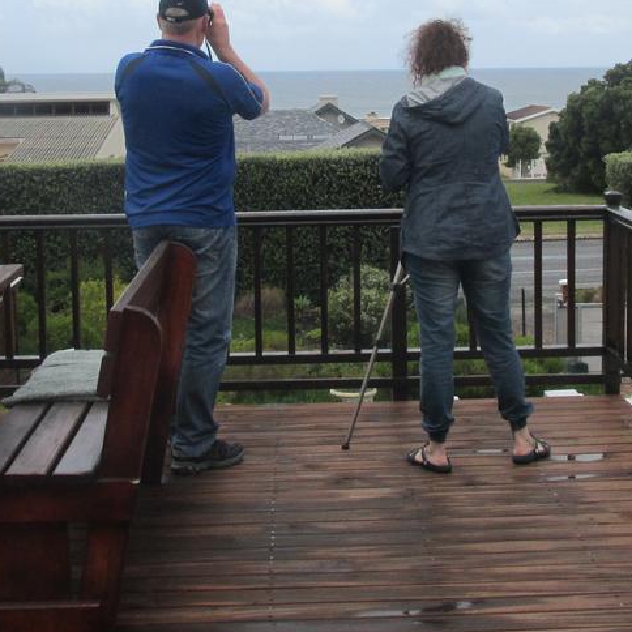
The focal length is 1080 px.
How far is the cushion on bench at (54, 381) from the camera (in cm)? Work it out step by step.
Edges: (3, 401), (97, 393)
Real size ≈ 30.5 cm
Size in pixels = √((97 - 3)² + (401 - 393)²) = 94 px
Depth = focal length × real size / size in pixels = 1080 × 30.5 / 94 = 350.4 cm
